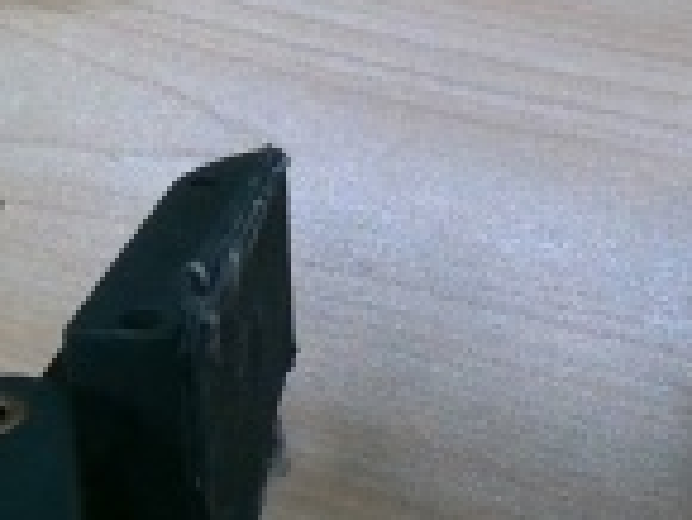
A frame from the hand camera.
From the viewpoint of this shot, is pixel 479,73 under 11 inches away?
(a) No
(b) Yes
(b) Yes
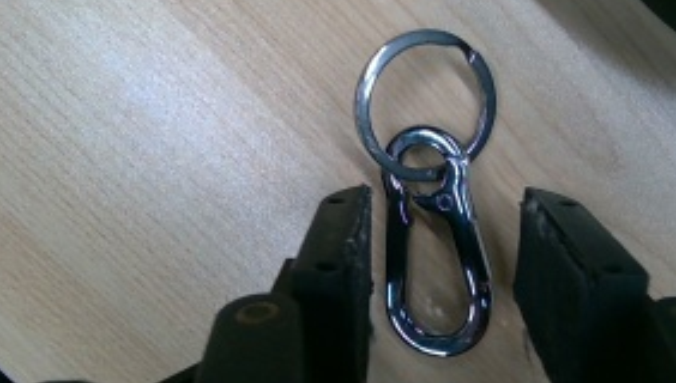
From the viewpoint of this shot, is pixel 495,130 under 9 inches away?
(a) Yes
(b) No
(a) Yes
